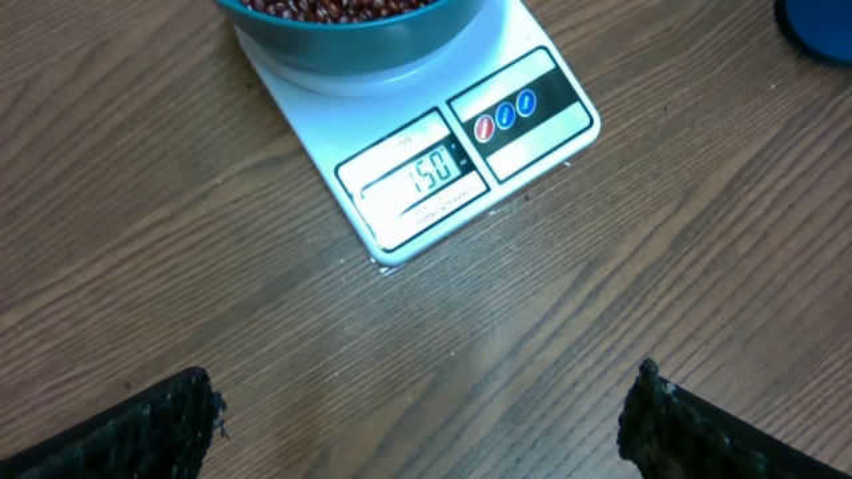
**Question:** lateral offset of the large round bright blue bowl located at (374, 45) from the gripper fingers? Round it.
**Answer:** left: 0.02 meters

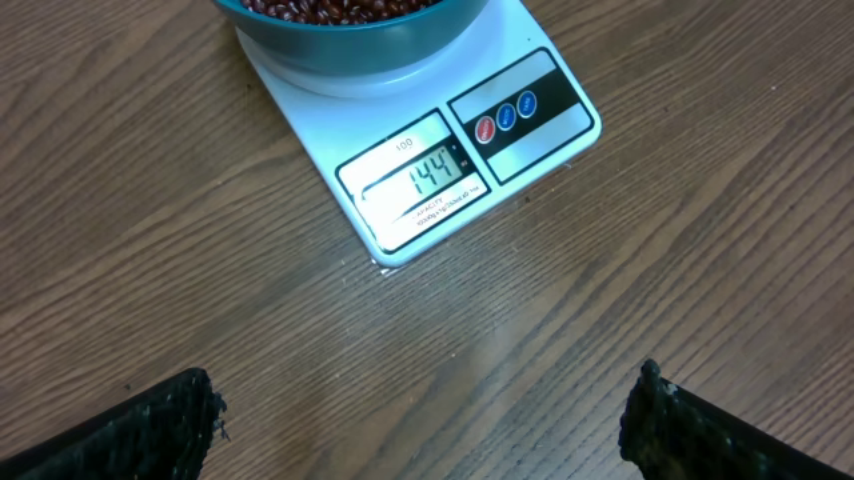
**Question:** lateral offset of the bowl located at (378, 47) from the gripper fingers? Round it.
**Answer:** left: 0.02 meters

